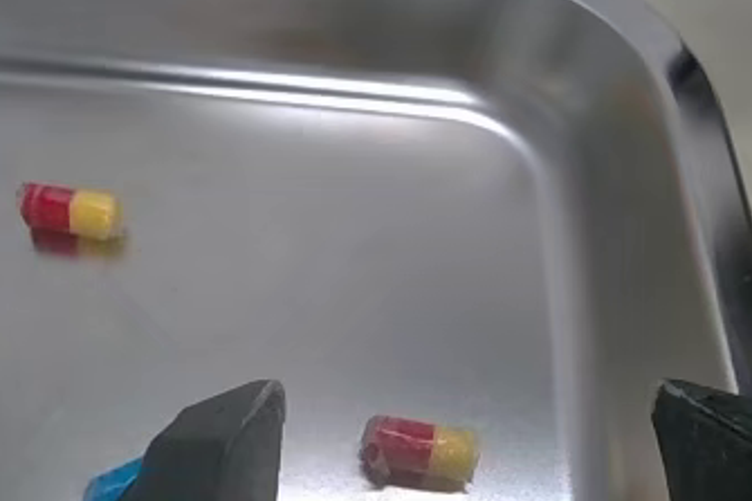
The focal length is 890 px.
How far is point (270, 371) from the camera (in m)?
0.149
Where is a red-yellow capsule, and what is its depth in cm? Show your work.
Location: (420, 452)
Endpoints: (362, 449), (476, 459)
Size in the image = sqrt((476 - 362)^2 + (459 - 449)^2) = 114 px
True size ≈ 1.8 cm
Distance = focal length * true size / size in the image = 890 * 1.8 / 114 = 14.1 cm
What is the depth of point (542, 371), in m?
0.154
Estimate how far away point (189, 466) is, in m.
0.078
